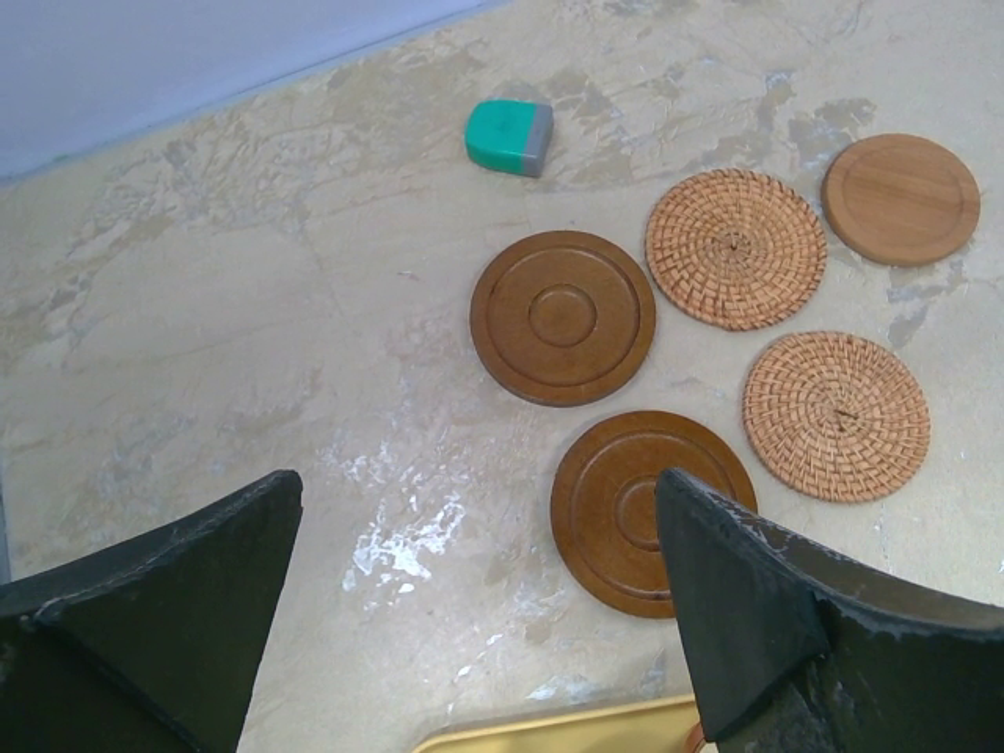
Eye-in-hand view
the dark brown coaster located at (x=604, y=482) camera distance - 334 millimetres
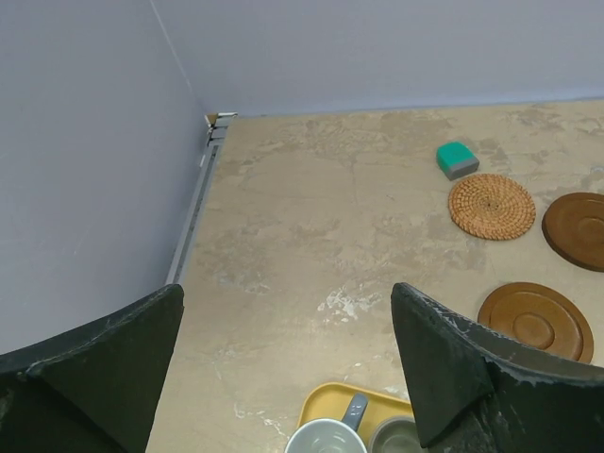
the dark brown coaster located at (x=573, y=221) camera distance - 451 millimetres
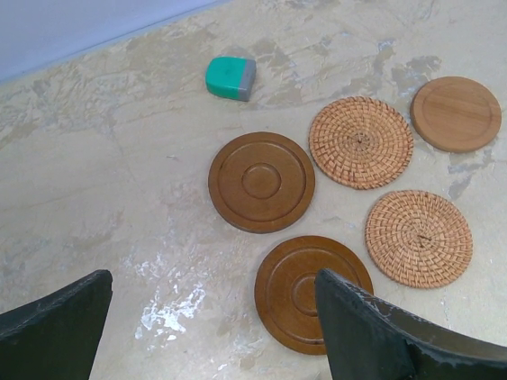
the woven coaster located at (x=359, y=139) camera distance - 370 millimetres
